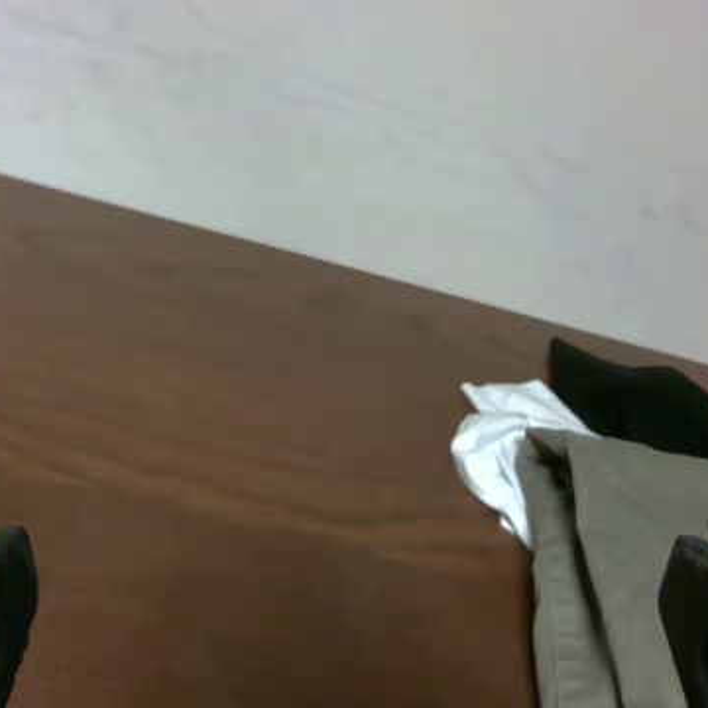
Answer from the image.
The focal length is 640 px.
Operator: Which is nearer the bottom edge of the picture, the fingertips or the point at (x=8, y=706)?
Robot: The point at (x=8, y=706) is nearer the bottom of the picture than the fingertips.
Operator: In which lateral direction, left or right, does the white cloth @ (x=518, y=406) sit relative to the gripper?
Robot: Should be right.
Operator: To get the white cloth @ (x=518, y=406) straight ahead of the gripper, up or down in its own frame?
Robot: It's down in the gripper's frame.
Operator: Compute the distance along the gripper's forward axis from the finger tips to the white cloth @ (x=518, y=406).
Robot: I'd say 337 mm.
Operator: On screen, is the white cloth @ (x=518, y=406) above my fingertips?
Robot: Yes.
